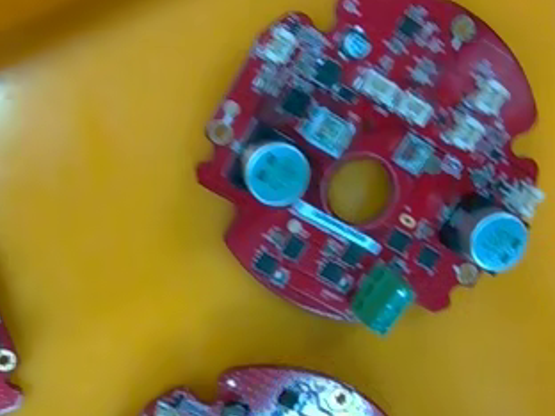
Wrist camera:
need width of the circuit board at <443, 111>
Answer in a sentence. The real-world width of the circuit board at <443, 111> is close to 8.6 centimetres.
